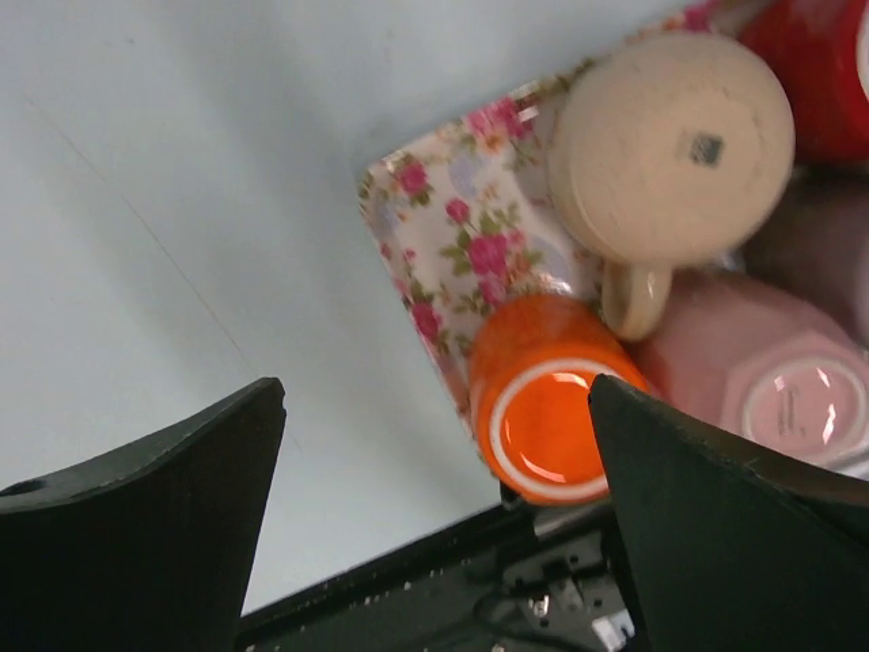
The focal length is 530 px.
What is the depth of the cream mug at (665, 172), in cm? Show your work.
Actual span ≈ 9.4 cm
Edges: (577, 82), (735, 245)
Span in pixels = √((735 − 577)² + (245 − 82)²) = 227 px
Depth = focal length × actual span / span in pixels = 530 × 9.4 / 227 = 21.9 cm
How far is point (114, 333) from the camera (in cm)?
32.9
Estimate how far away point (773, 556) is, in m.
0.068
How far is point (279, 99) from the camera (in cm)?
28.7
